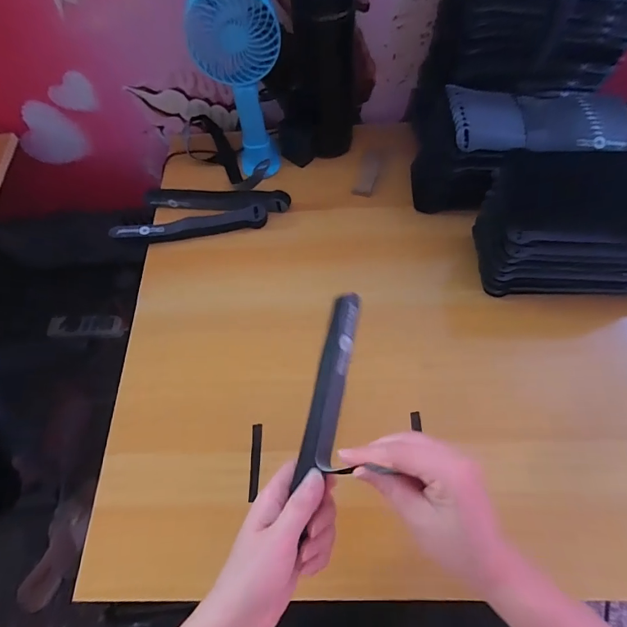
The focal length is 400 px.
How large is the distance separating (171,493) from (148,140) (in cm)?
55.8

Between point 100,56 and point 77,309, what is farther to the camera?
point 77,309

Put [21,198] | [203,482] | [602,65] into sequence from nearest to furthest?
[203,482], [602,65], [21,198]

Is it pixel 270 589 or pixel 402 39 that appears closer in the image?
pixel 270 589

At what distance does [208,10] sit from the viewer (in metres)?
0.44

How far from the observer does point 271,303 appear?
516 mm

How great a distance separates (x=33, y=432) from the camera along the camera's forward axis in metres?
0.79

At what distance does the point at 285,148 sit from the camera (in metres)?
0.59

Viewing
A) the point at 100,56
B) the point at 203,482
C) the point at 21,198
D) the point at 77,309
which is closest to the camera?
the point at 203,482

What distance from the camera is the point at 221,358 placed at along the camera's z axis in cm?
47.1

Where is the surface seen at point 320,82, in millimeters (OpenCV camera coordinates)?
(9, -306, 524)

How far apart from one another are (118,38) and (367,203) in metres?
0.41

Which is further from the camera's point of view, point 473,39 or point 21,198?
point 21,198

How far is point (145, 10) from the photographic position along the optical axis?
1.688 ft

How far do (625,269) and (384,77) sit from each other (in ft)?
1.39

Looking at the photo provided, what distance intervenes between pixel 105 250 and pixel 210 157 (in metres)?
0.58

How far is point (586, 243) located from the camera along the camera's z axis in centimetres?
39.8

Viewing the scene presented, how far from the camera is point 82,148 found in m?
0.68

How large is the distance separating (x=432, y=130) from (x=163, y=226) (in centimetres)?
37.7

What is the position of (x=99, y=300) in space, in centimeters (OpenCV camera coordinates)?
(-56.9, -3.4, 105.2)

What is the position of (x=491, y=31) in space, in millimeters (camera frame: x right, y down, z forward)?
(205, -324, 456)

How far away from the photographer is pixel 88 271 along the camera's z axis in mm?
1032

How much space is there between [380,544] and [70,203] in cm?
103.8
